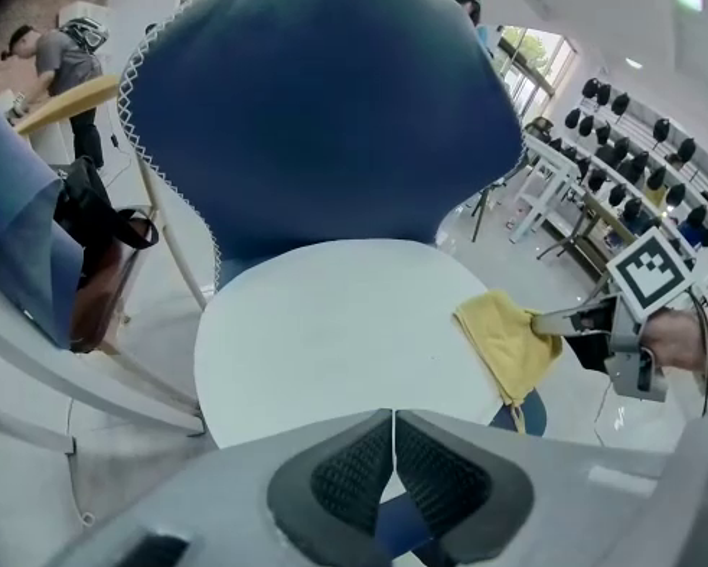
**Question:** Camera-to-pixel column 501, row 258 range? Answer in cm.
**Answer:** 126.7 cm

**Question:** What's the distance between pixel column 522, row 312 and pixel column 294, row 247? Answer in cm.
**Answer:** 32.6 cm

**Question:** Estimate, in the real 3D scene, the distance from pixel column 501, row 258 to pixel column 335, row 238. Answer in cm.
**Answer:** 139.1 cm

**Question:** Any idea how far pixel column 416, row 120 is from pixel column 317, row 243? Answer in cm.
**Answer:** 20.7 cm

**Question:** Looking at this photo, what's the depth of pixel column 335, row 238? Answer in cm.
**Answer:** 32.5 cm

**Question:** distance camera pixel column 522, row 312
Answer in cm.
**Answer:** 23.0 cm

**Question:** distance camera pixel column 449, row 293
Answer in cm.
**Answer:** 29.9 cm

